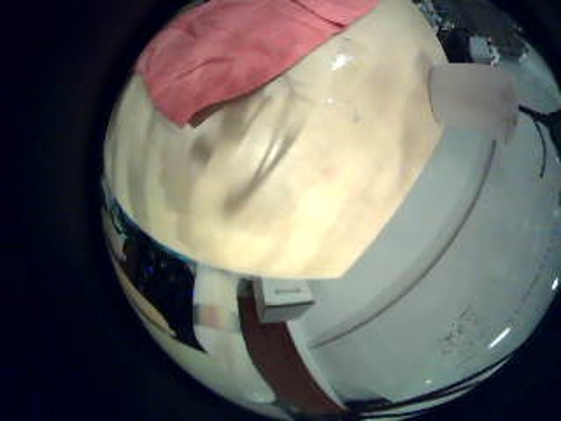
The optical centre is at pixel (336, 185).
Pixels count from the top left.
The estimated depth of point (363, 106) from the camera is 0.176m.
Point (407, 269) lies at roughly 0.587m from the camera.
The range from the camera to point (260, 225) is 0.179m.
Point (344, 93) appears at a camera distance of 0.156m.
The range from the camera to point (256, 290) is 0.765m.
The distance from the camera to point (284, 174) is 0.167m.
